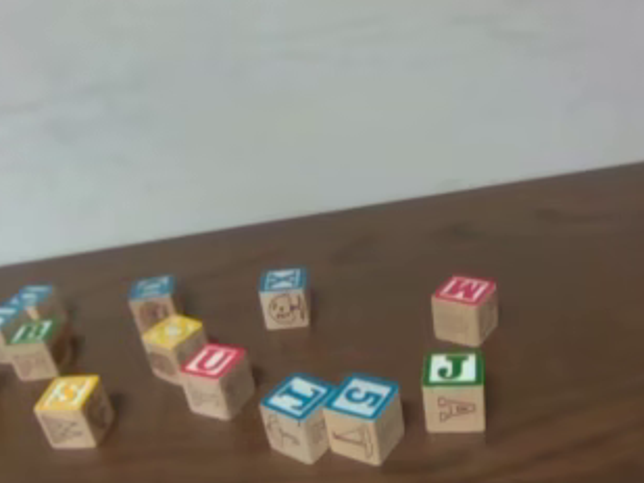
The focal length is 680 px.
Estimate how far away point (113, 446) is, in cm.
38.7
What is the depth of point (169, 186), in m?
0.608
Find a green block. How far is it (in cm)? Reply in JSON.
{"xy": [455, 369], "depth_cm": 34.5}
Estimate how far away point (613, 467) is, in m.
0.314
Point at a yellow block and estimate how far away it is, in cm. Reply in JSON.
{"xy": [71, 390], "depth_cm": 38.9}
